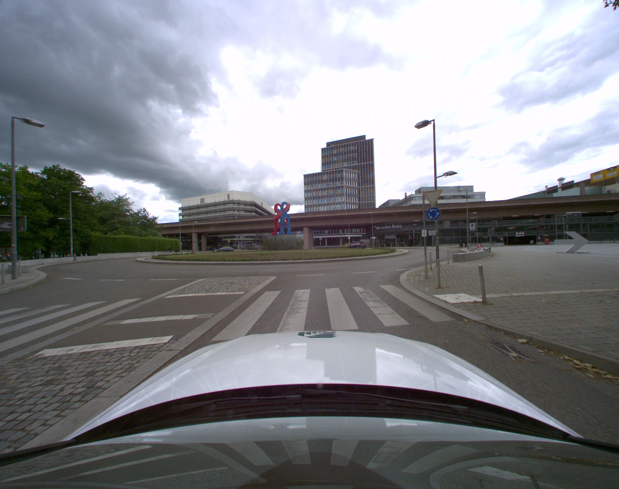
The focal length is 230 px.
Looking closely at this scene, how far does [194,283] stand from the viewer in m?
9.72

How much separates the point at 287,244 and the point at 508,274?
2785 centimetres

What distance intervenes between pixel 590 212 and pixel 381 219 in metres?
52.2

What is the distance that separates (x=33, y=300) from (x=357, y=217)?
72037 millimetres

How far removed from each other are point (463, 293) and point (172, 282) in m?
11.3

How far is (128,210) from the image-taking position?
2332 inches

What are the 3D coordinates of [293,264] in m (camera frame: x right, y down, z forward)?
(-1.58, 1.60, 17.71)

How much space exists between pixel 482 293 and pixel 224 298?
6663mm

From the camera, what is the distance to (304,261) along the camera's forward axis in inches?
741

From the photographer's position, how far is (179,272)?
14.7m

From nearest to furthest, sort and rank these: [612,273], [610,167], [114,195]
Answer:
[612,273]
[114,195]
[610,167]

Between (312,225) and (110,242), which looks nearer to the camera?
(110,242)

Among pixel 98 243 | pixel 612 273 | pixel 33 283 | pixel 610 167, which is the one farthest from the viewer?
pixel 610 167

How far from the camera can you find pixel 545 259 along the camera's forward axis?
552 inches

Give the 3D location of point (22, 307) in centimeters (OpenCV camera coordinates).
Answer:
(-839, 183, 668)

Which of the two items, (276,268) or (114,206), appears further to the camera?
(114,206)

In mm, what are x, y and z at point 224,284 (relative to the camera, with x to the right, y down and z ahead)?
(-3482, 1612, 9047)

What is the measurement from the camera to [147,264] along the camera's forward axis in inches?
795

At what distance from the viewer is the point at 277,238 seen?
3369 centimetres

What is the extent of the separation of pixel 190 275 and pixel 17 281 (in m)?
7.81

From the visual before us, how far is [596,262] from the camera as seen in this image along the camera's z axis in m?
11.5

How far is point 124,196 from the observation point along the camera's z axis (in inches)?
2311
